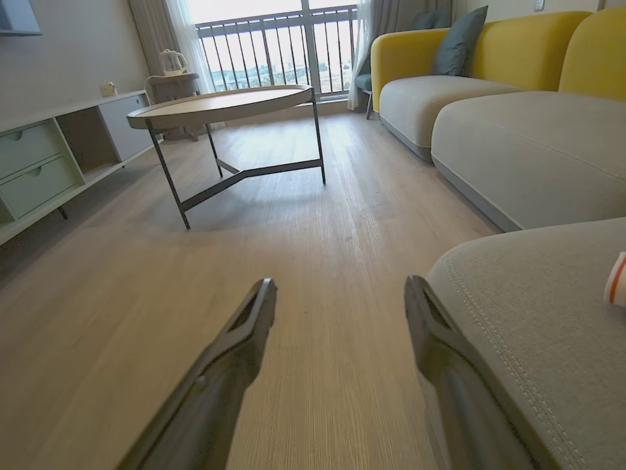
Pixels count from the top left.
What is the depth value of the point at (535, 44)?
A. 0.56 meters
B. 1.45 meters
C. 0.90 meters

B

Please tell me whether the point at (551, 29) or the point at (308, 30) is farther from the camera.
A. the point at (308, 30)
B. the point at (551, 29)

A

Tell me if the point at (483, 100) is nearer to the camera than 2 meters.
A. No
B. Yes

B

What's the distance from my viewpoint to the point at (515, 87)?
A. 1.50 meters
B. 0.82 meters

A

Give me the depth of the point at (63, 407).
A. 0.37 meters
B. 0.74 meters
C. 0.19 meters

B

